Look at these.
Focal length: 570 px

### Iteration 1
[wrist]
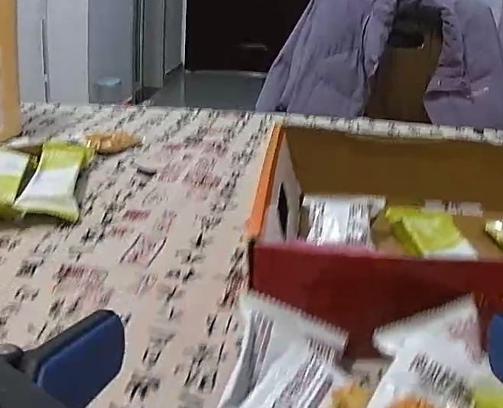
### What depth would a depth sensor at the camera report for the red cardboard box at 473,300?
~0.277 m


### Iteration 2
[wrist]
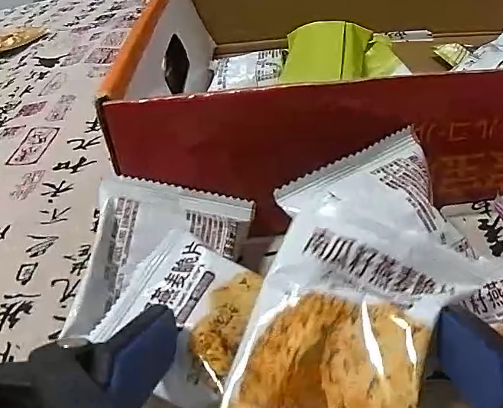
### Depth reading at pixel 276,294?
~0.161 m

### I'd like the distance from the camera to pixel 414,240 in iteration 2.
~0.167 m


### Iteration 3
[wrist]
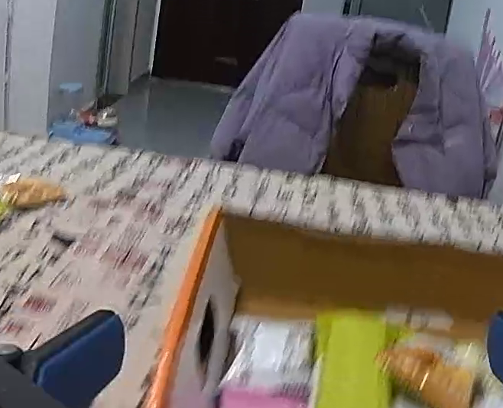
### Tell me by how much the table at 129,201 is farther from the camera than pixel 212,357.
~0.247 m

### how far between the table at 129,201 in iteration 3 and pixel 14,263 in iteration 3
~0.167 m


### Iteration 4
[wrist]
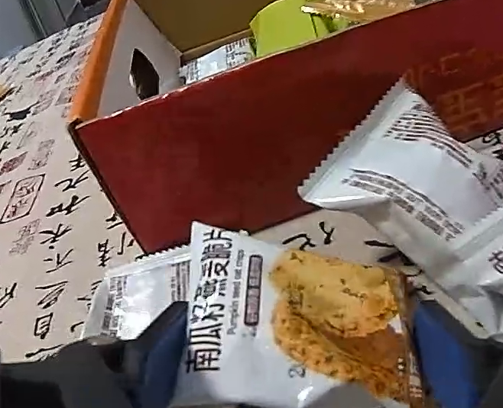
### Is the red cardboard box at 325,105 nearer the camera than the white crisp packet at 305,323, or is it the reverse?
the white crisp packet

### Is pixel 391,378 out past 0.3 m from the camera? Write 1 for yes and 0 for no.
0

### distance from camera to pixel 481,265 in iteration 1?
~0.269 m

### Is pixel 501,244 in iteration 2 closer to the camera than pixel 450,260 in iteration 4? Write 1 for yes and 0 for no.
0


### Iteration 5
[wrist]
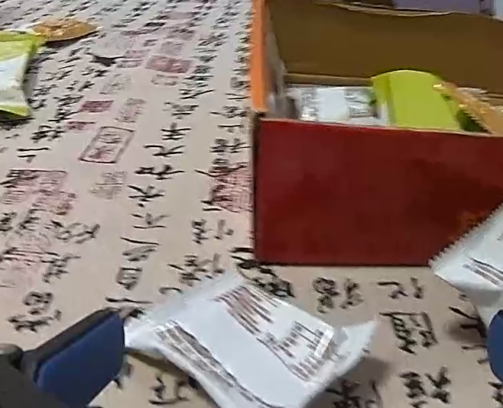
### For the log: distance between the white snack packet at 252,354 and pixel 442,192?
~0.103 m

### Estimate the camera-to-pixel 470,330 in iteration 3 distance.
~0.413 m

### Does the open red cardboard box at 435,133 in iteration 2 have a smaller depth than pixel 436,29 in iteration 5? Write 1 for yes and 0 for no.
1


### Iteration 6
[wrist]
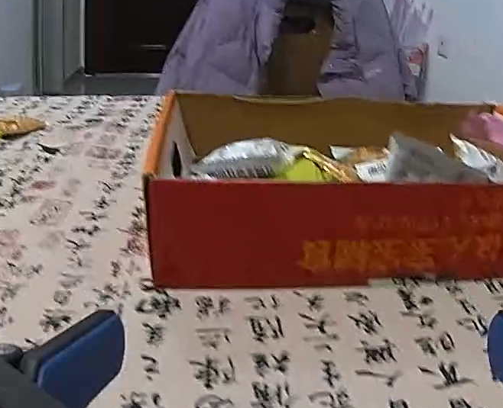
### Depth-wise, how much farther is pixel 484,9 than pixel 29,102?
~0.931 m

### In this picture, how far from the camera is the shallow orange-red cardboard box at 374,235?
~0.328 m

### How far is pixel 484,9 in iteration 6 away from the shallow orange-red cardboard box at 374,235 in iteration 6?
~1.652 m

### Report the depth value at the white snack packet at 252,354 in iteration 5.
~0.190 m

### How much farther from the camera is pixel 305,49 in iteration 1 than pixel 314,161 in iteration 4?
1.067 m

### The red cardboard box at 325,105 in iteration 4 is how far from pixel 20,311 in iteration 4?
~0.160 m

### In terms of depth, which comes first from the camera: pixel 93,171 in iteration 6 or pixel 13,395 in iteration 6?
pixel 13,395 in iteration 6

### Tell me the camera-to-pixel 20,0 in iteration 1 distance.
~2.622 m

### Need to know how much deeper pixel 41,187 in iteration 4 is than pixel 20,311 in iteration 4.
~0.089 m

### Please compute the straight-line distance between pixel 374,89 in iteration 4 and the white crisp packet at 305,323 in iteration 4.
~0.095 m

